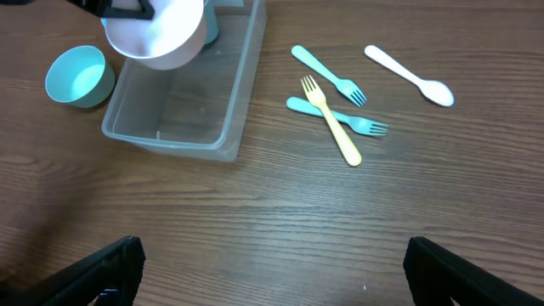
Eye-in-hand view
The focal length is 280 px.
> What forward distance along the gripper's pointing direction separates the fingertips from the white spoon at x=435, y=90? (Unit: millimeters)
Approx. 342 mm
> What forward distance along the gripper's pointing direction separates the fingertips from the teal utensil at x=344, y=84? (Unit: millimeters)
Approx. 372 mm
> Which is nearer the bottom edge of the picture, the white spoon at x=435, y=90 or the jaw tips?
The jaw tips
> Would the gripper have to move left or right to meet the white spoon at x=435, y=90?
Right
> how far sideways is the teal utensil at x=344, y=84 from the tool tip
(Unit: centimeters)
11.7 cm right
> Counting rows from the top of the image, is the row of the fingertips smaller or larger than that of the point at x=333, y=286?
Smaller
